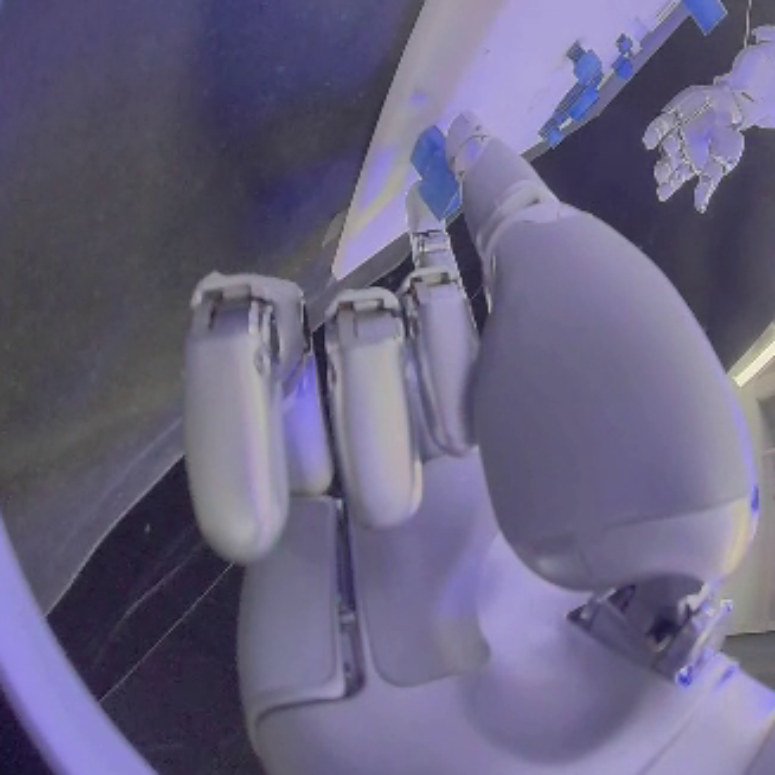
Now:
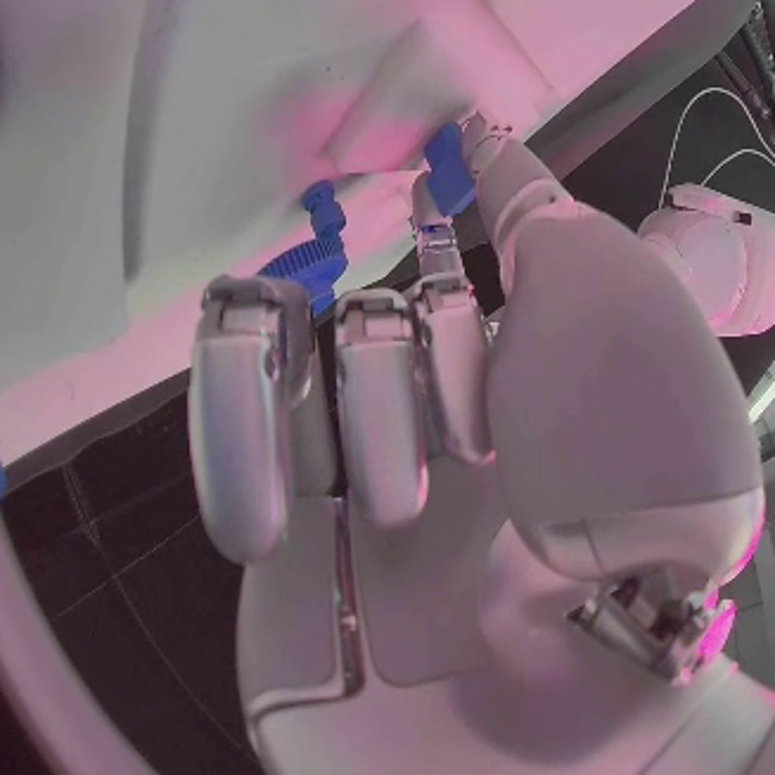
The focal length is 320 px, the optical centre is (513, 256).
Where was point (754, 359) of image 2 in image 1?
out of view
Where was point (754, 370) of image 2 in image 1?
out of view
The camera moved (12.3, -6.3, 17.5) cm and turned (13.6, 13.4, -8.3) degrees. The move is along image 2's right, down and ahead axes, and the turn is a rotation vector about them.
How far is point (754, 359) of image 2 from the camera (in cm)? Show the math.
In image 1: out of view, so can't triangulate
Depth by eye ≈ 109.6 cm
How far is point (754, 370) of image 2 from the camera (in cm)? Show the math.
In image 1: out of view, so can't triangulate
Depth by eye ≈ 110.1 cm
